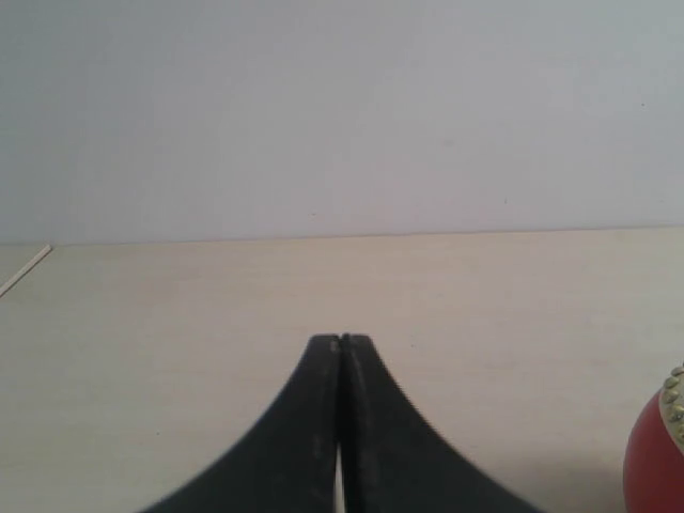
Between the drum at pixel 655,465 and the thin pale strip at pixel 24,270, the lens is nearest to the drum.
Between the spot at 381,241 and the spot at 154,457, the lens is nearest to the spot at 154,457.
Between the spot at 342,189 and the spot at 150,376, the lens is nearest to the spot at 150,376.
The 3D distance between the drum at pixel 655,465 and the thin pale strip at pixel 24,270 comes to 0.665 m.
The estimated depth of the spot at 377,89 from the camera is 0.610 m.
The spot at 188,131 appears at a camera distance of 0.634 m.
